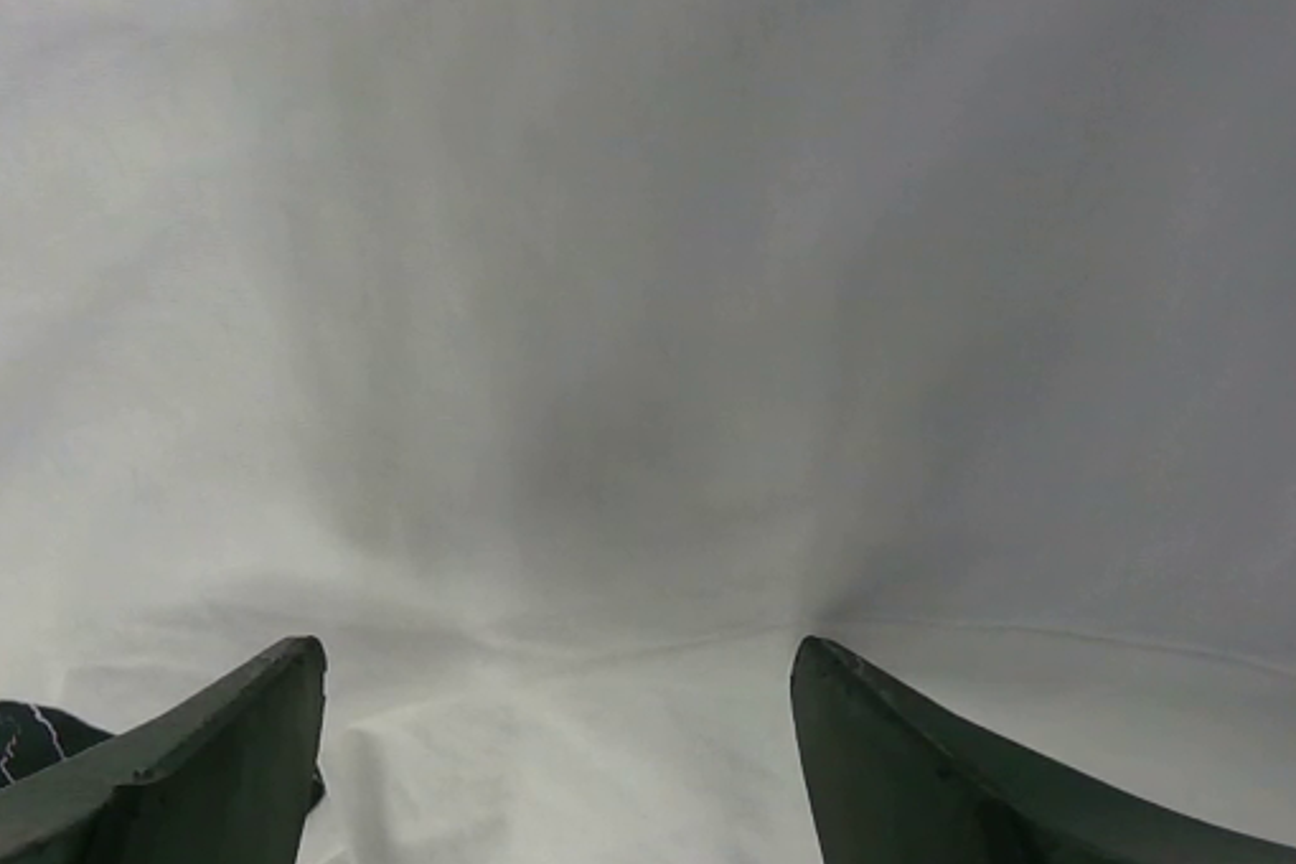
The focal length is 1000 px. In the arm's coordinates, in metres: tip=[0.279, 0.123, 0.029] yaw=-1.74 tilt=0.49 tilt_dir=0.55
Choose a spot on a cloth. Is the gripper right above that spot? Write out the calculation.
Cloth: pixel (552, 313)
Going straight down, the gripper lands at: (595, 595)
Gap right in the picture ≈ -0.006 m
Gap up in the picture ≈ 0.048 m
Picture right, in the arm's axes = (cos(yaw), sin(yaw)) = (cos(-1.74), sin(-1.74)) = (-0.168, -0.986)
Picture up, in the arm's axes = (-sin(yaw), cos(yaw)) = (0.986, -0.168)
Move = gap right × picture right + gap up × picture up = -0.006 × (-0.168, -0.986) + 0.048 × (0.986, -0.168) = (0.048, -0.002) m
New position = tip + move = (0.279, 0.123) + (0.048, -0.002) = (0.327, 0.121) m
Distance to move = √(0.048² + (-0.002)²) = 0.048 m
Lined up (within 0.02 m)? 0.048 ≥ 0.02, so no
